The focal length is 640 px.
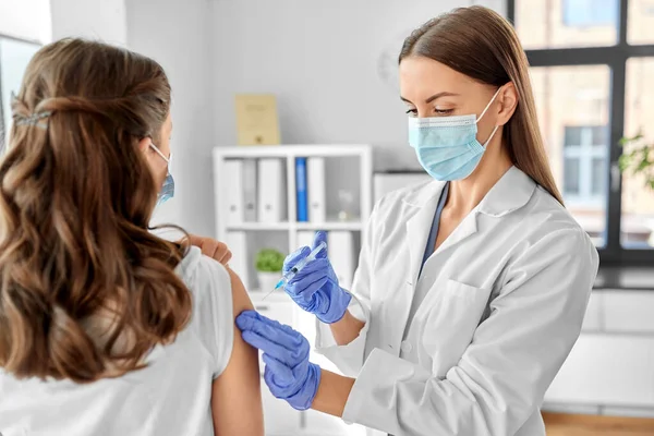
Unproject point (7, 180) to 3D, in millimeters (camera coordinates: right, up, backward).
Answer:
(-397, 47, -792)

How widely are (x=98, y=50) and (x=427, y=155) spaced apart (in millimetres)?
740

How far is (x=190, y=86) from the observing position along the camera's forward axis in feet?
10.2

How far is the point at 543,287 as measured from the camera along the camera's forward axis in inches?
45.1

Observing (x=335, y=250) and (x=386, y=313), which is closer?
(x=386, y=313)

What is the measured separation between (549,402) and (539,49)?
178 cm

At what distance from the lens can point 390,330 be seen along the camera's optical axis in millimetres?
1356

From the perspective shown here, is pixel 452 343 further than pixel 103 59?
Yes

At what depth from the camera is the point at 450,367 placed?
121 centimetres

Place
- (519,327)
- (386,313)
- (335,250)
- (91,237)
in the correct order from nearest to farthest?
(91,237) → (519,327) → (386,313) → (335,250)

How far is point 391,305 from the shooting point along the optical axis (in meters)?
1.37

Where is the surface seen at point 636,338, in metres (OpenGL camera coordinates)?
(1.39, -0.54, -2.87)

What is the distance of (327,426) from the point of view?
2.87 metres

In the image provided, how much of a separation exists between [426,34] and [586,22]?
7.93ft

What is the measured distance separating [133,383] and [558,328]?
733 mm

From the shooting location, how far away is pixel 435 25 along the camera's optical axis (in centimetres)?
128

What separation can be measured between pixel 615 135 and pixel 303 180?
1.62 metres

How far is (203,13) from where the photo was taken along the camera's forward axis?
3264 mm

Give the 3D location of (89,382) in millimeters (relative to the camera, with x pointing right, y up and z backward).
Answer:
(-299, -207, -804)

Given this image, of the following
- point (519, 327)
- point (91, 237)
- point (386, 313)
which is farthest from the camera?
point (386, 313)

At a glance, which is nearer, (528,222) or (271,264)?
(528,222)

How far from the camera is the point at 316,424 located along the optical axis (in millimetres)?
2881

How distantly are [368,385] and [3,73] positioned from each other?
1.78 meters
